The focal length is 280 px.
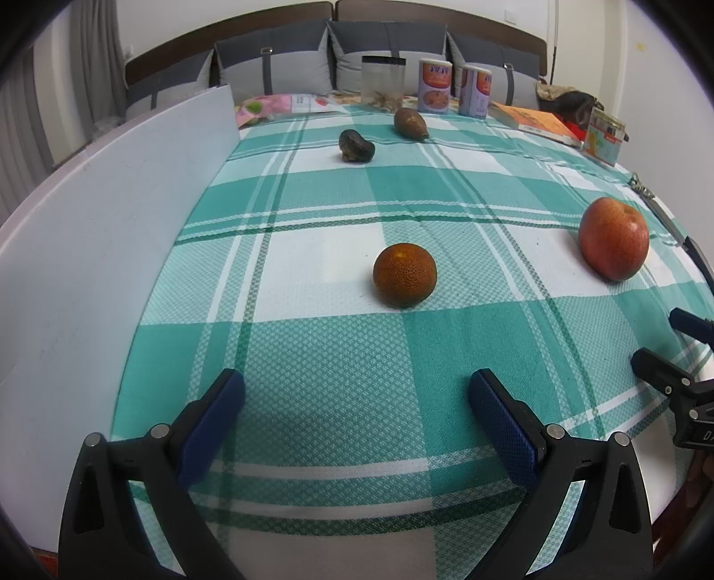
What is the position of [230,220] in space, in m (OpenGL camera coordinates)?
(-0.099, 0.060, -0.200)

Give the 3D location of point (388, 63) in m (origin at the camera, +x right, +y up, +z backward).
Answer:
(0.062, 0.423, -0.367)

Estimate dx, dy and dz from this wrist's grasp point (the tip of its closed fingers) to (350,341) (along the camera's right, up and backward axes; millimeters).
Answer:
(-1, 13, 4)

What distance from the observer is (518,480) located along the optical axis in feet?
0.193

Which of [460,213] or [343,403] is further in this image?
[460,213]

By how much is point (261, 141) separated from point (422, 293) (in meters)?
0.354

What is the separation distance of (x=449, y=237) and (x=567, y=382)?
118 millimetres

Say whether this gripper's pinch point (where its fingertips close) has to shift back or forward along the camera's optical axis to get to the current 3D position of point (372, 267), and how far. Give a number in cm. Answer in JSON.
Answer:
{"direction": "forward", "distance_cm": 2.8}

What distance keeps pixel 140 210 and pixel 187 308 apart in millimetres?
78

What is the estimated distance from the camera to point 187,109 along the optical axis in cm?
18.0

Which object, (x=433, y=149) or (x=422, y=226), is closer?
(x=422, y=226)

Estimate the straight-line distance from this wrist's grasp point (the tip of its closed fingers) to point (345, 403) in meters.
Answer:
0.026

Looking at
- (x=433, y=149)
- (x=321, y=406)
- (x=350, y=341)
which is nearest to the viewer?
(x=321, y=406)

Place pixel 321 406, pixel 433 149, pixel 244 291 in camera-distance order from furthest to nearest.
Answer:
pixel 433 149 > pixel 244 291 > pixel 321 406

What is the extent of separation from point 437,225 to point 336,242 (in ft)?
0.237

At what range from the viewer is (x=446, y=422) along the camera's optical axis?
99 millimetres

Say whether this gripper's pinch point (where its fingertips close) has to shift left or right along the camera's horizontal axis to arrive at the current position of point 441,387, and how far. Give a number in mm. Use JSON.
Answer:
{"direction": "right", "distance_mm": 38}

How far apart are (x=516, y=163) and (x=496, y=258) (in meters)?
0.228

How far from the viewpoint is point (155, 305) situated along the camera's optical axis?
0.145m

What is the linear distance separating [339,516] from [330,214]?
185 millimetres

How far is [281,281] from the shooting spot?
154 mm

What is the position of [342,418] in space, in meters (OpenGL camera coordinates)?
(-0.005, -0.049, -0.103)

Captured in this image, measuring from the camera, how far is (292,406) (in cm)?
10.6

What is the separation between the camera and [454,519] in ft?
0.235

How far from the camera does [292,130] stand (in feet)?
1.208

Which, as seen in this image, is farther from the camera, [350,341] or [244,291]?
[244,291]

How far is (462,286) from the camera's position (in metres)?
0.147
